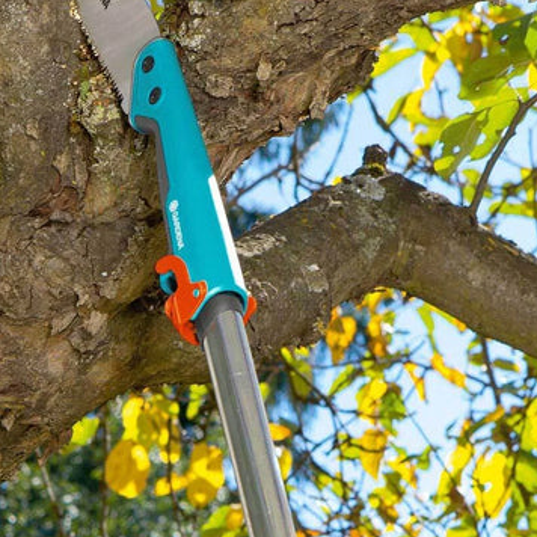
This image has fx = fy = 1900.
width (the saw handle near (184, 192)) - 0.04m.
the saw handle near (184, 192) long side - 0.23m.
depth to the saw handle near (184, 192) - 1.42m.
